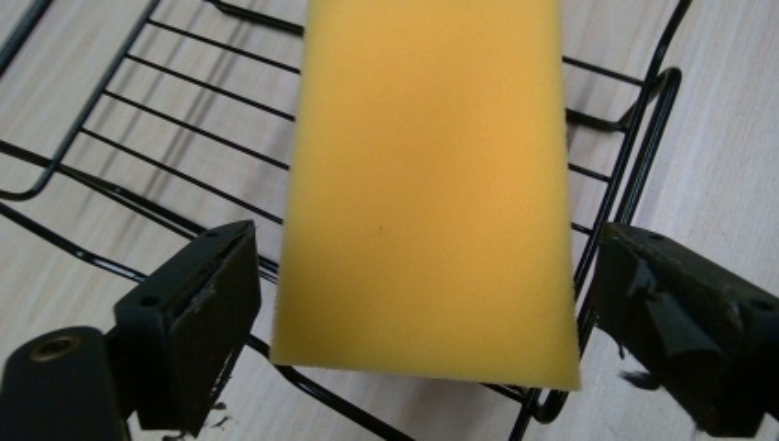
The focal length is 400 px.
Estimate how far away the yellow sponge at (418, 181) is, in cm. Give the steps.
True span ~ 6.9 cm
Edges: (293, 170), (567, 195)
Apparent span = sqrt((567 - 293)**2 + (195 - 170)**2) = 275 px
Depth = focal length * true span / apparent span = 400 * 6.9 / 275 = 10.0 cm
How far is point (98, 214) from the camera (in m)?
0.19
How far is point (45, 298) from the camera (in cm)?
18.3
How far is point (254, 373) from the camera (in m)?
0.16
